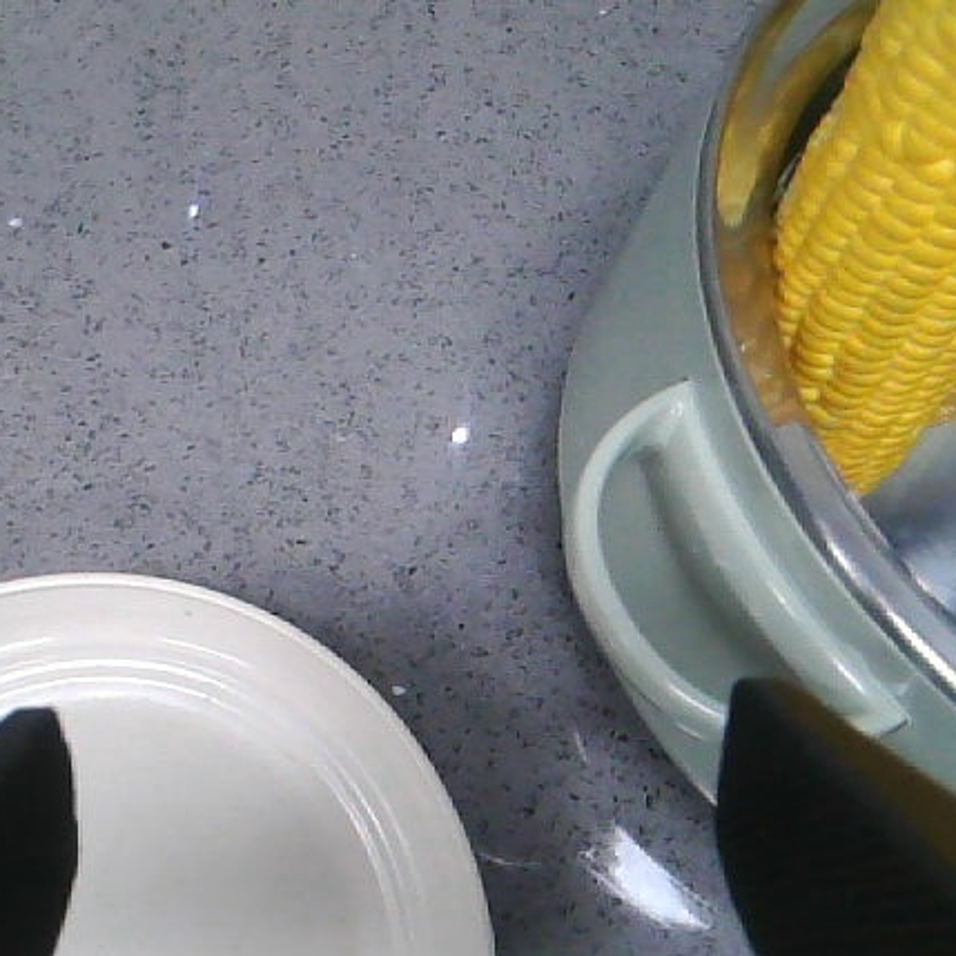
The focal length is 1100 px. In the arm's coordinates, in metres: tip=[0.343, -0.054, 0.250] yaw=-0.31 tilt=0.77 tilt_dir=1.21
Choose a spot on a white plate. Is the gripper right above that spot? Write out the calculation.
White plate: pixel (279, 908)
Where the gripper would land: (339, 864)
Error right in the image ≈ -0.014 m
Error up in the image ≈ -0.010 m
Image right, in the arm's axes = (cos(yaw), sin(yaw)) = (cos(-0.31), sin(-0.31)) = (0.952, -0.305)
Image up, in the arm's axes = (-sin(yaw), cos(yaw)) = (0.305, 0.952)
Move = error right × image right + error up × image up = -0.014 × (0.952, -0.305) + (-0.010) × (0.305, 0.952) = (-0.016, -0.005) m
Goal = tip + move = (0.343, -0.054) + (-0.016, -0.005) = (0.327, -0.059) m
Distance to move = √((-0.016)² + (-0.005)²) = 0.017 m
Lined up (within 0.02 m)? 0.017 < 0.02, so yes
